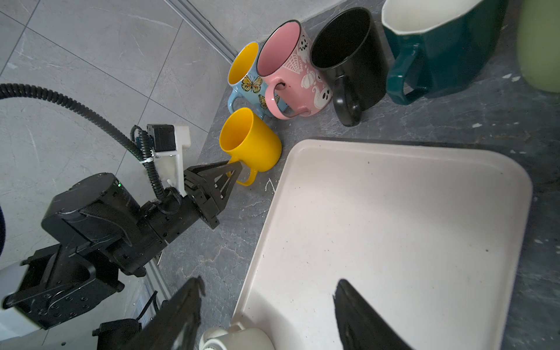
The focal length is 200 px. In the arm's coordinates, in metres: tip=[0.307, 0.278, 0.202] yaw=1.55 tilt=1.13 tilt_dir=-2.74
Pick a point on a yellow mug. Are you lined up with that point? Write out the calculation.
Yellow mug: at (249, 141)
Where the gripper would land if it went straight down: (374, 288)
Error right in the picture ~ -0.119 m
Error up in the picture ~ 0.201 m
Picture right, in the arm's axes = (cos(yaw), sin(yaw)) = (cos(1.55), sin(1.55)) = (0.021, 1.000)
Picture up, in the arm's axes = (-sin(yaw), cos(yaw)) = (-1.000, 0.021)
Move = error right * picture right + error up * picture up = -0.119 * (0.021, 1.000) + 0.201 * (-1.000, 0.021) = (-0.203, -0.115) m
New position = tip + move = (0.307, 0.278) + (-0.203, -0.115) = (0.104, 0.163) m
Length of the move = sqrt((-0.203)**2 + (-0.115)**2) = 0.233 m
Lined up (within 0.02 m)? 0.233 >= 0.02, so no
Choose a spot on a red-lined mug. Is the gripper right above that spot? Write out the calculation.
Red-lined mug: at (286, 71)
Where the gripper would land if it went straight down: (374, 288)
Error right in the picture ~ -0.022 m
Error up in the picture ~ 0.254 m
Picture right, in the arm's axes = (cos(yaw), sin(yaw)) = (cos(1.55), sin(1.55)) = (0.021, 1.000)
Picture up, in the arm's axes = (-sin(yaw), cos(yaw)) = (-1.000, 0.021)
Move = error right * picture right + error up * picture up = -0.022 * (0.021, 1.000) + 0.254 * (-1.000, 0.021) = (-0.254, -0.017) m
New position = tip + move = (0.307, 0.278) + (-0.254, -0.017) = (0.053, 0.261) m
Length of the move = sqrt((-0.254)**2 + (-0.017)**2) = 0.255 m
Lined up (within 0.02 m)? 0.255 >= 0.02, so no
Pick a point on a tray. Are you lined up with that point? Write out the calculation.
Tray: at (407, 220)
Where the gripper would land if it went straight down: (374, 288)
Error right in the picture ~ 0.050 m
Error up in the picture ~ 0.062 m
Picture right, in the arm's axes = (cos(yaw), sin(yaw)) = (cos(1.55), sin(1.55)) = (0.021, 1.000)
Picture up, in the arm's axes = (-sin(yaw), cos(yaw)) = (-1.000, 0.021)
Move = error right * picture right + error up * picture up = 0.050 * (0.021, 1.000) + 0.062 * (-1.000, 0.021) = (-0.061, 0.051) m
New position = tip + move = (0.307, 0.278) + (-0.061, 0.051) = (0.246, 0.329) m
Length of the move = sqrt((-0.061)**2 + 0.051**2) = 0.080 m
Lined up (within 0.02 m)? 0.080 >= 0.02, so no
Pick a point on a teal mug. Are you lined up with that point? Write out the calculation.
Teal mug: at (442, 35)
Where the gripper would land if it went straight down: (374, 288)
Error right in the picture ~ 0.121 m
Error up in the picture ~ 0.166 m
Picture right, in the arm's axes = (cos(yaw), sin(yaw)) = (cos(1.55), sin(1.55)) = (0.021, 1.000)
Picture up, in the arm's axes = (-sin(yaw), cos(yaw)) = (-1.000, 0.021)
Move = error right * picture right + error up * picture up = 0.121 * (0.021, 1.000) + 0.166 * (-1.000, 0.021) = (-0.163, 0.124) m
New position = tip + move = (0.307, 0.278) + (-0.163, 0.124) = (0.144, 0.402) m
Length of the move = sqrt((-0.163)**2 + 0.124**2) = 0.205 m
Lined up (within 0.02 m)? 0.205 >= 0.02, so no
